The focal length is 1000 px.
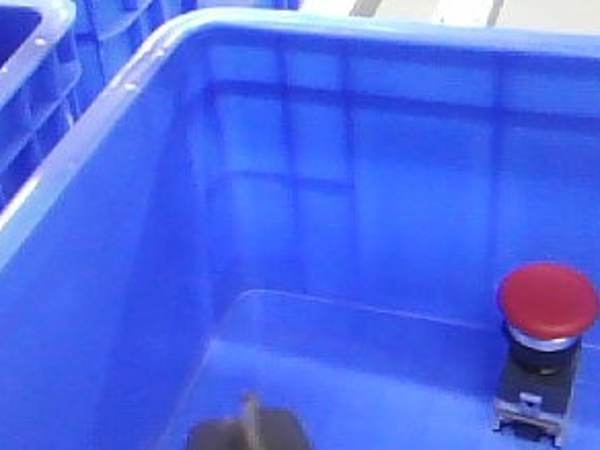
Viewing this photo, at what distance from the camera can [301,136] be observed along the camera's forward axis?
436mm

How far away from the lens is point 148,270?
409mm

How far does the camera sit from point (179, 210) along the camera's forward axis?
1.418 feet

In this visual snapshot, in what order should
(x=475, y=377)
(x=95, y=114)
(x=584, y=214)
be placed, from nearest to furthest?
1. (x=95, y=114)
2. (x=584, y=214)
3. (x=475, y=377)

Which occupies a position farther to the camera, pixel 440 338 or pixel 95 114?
pixel 440 338

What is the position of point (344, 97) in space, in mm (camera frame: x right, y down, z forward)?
(18, -52, 415)

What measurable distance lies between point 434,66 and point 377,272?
0.116 m

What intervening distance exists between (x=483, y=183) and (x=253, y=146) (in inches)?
4.00

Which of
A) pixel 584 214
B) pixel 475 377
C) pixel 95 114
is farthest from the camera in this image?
pixel 475 377

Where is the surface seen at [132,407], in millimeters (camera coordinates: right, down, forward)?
(-69, 75, 411)

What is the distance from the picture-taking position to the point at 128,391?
0.406 meters

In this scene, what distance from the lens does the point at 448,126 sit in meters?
0.408

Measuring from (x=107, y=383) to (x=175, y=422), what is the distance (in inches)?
2.71

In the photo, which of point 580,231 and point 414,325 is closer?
point 580,231

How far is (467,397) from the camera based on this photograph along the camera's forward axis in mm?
443

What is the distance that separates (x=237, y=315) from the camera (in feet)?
1.617

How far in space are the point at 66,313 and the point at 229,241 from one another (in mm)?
137

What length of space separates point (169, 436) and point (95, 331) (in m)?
0.088

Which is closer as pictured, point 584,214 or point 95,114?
point 95,114

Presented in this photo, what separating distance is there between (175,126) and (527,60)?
142 millimetres

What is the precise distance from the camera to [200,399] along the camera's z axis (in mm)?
457

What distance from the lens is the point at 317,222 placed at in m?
0.464

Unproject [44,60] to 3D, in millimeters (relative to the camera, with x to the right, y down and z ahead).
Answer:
(-105, -68, 409)
